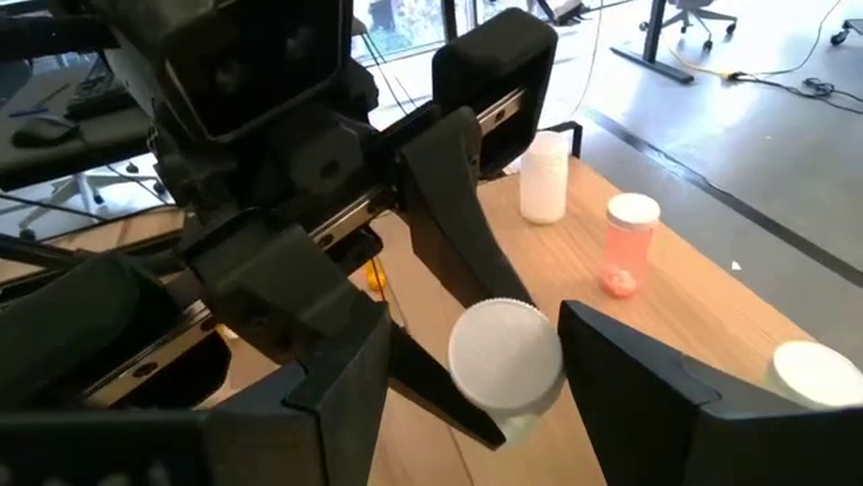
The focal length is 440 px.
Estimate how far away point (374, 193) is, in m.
0.15
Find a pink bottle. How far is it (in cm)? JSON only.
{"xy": [627, 243], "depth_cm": 23.9}
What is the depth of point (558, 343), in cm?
10.2
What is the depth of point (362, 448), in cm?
7.9
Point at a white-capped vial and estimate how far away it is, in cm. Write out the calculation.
Position in the image: (507, 358)
Endpoints: (467, 397), (549, 321)
Size in the image = √((549 − 467)² + (397 − 321)²) = 112 px
Real size ≈ 2.6 cm
Distance = focal length × real size / size in the image = 440 × 2.6 / 112 = 10.2 cm
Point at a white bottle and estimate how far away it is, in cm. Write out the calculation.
Position in the image: (545, 174)
Endpoints: (544, 131), (544, 224)
Size in the image = 224 − 131 = 93 px
Real size ≈ 6.7 cm
Distance = focal length × real size / size in the image = 440 × 6.7 / 93 = 31.7 cm
